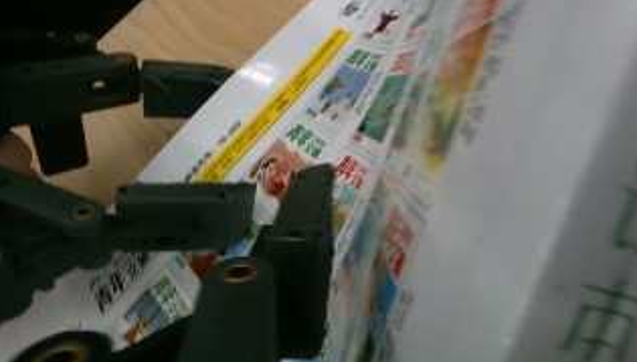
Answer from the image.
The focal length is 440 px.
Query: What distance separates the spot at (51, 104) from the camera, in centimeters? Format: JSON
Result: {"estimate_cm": 17.5}
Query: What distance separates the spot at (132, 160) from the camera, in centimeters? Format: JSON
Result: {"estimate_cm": 23.5}
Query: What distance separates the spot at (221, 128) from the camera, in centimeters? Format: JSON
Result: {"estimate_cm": 18.8}
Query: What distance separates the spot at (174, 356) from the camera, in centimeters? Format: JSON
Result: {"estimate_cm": 7.0}
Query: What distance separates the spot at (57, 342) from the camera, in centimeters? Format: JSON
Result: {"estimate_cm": 6.5}
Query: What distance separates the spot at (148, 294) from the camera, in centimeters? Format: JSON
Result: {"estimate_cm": 17.5}
